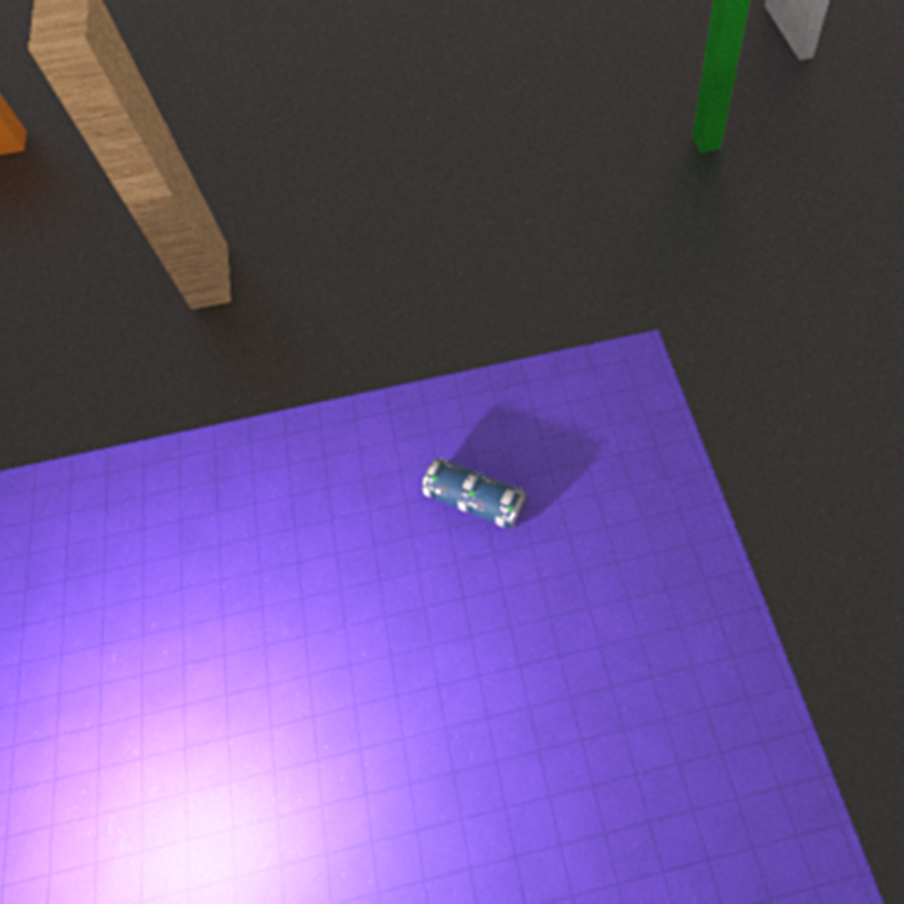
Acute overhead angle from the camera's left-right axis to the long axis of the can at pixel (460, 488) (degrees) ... 27°
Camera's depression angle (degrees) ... 59°
